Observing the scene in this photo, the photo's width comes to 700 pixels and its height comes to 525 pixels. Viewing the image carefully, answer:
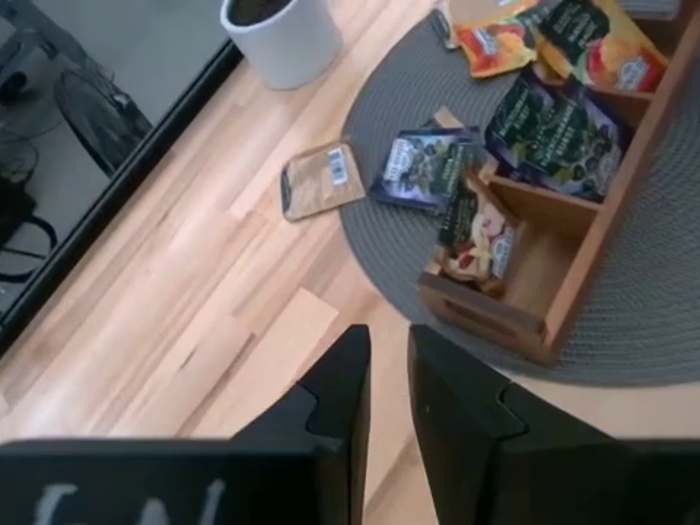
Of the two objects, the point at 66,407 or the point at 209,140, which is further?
the point at 209,140

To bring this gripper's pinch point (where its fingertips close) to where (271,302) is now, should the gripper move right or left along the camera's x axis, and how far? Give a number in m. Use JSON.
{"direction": "left", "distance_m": 0.070}

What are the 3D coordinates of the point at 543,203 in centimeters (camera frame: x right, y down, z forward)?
(11.2, -3.4, 27.5)

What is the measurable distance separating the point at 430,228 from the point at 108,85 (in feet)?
4.318

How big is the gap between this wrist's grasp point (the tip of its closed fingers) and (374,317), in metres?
0.222

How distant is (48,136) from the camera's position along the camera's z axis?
234.5 cm

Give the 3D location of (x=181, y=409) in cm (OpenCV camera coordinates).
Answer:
(-12.9, 11.3, 36.0)

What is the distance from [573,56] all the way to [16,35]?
294.1 centimetres

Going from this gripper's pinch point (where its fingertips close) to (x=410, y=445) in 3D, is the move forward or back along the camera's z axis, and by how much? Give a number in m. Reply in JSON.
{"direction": "forward", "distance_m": 0.176}

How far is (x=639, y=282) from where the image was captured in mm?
274

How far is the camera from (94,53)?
2572mm

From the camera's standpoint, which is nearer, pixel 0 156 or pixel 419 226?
pixel 419 226

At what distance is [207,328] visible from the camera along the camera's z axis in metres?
0.383

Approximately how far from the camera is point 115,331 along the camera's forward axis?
0.422 m

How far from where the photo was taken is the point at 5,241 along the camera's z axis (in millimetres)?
2097

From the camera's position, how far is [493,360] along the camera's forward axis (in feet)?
0.938

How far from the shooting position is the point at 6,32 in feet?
7.830

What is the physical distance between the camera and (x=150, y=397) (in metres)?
0.375

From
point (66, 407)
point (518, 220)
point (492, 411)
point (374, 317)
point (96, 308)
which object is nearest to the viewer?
point (492, 411)

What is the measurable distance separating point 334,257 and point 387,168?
7.9 cm

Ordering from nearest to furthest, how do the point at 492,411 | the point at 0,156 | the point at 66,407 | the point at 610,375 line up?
the point at 492,411, the point at 610,375, the point at 66,407, the point at 0,156

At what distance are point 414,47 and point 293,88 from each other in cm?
12.5

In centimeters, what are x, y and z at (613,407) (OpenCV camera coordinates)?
(14.2, 7.9, 25.4)

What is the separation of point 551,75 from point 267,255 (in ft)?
0.801

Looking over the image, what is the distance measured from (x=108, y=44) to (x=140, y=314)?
2.706 metres

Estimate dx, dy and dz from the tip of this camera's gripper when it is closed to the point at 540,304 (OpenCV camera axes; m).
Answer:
(0.104, 0.005, 0.171)

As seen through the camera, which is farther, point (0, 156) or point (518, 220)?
point (0, 156)
